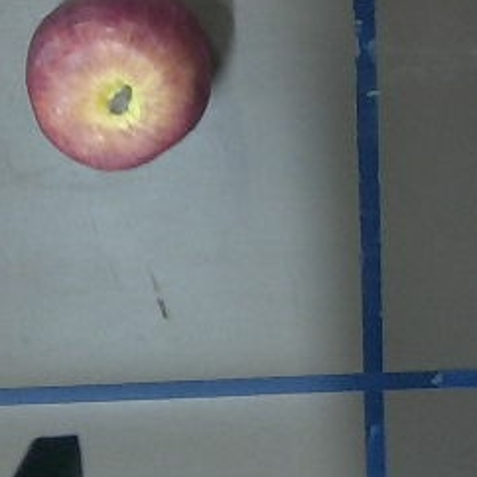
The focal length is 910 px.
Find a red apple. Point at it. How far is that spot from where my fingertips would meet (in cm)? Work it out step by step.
Where the fingertips would meet: at (356, 451), depth ≈ 16.0 cm
Red apple: at (119, 62), depth ≈ 34.9 cm
Ahead = object depth − fingertip depth = 34.9 − 16.0 = 18.9 cm
Right of the fingertips ≈ -7.6 cm
Down from the fingertips ≈ -8.1 cm
Straight-line distance = √(ahead² + right² + down²) = √(18.9² + (-7.6)² + (-8.1)²) = 21.9 cm
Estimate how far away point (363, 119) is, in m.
0.42
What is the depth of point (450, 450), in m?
0.47
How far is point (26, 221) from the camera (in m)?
0.44
